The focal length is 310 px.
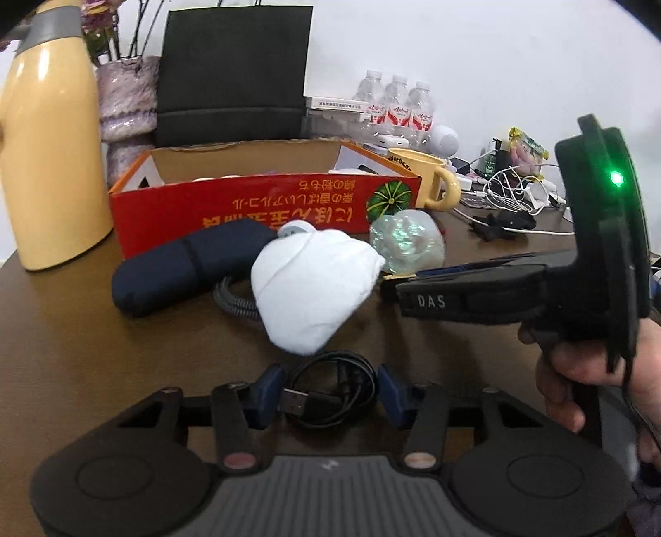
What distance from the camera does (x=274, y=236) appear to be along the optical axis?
24.2 centimetres

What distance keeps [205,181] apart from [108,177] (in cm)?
36.5

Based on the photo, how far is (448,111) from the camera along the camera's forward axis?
61.1cm

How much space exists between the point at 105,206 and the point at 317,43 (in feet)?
1.64

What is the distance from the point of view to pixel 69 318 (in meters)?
0.18

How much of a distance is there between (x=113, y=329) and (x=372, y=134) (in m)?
0.57

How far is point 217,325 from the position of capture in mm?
200

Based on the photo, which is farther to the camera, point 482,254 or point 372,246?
point 482,254

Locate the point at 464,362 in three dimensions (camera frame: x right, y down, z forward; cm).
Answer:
(9.3, 4.4, 19.7)

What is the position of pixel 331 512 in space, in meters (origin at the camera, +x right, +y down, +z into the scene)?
(0.000, 0.038, 0.045)

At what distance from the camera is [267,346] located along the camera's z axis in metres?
0.19

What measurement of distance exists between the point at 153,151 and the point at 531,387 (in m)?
0.53

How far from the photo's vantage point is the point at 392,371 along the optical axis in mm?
127

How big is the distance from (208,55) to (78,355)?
1.538ft

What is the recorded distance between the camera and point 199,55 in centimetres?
34.0

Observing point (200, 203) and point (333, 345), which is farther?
point (200, 203)

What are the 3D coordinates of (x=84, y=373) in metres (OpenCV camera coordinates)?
(-0.160, 0.048, 0.147)

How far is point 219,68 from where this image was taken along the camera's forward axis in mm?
367

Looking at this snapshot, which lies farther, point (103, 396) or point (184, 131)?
point (184, 131)

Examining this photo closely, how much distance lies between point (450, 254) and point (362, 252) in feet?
0.51

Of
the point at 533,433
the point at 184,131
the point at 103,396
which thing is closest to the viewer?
the point at 533,433

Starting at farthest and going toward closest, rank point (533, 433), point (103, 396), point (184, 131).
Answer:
point (184, 131) > point (103, 396) > point (533, 433)

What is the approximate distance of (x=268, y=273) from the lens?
189mm
